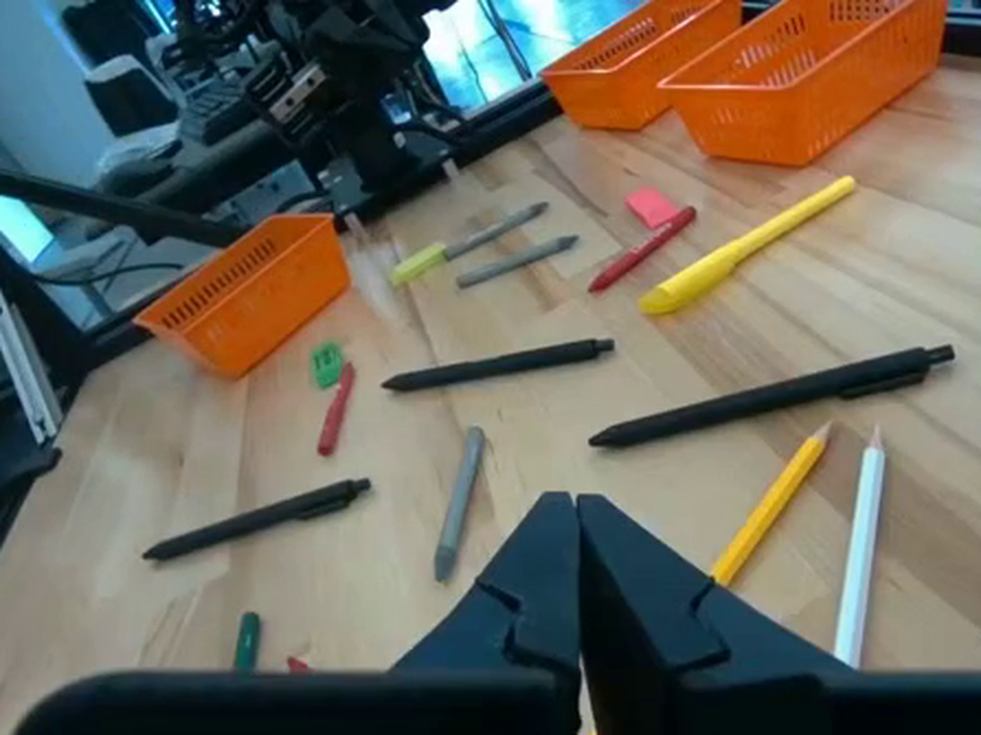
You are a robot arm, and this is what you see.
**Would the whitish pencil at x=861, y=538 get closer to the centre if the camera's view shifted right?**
yes

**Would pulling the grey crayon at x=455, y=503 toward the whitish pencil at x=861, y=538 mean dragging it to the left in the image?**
no

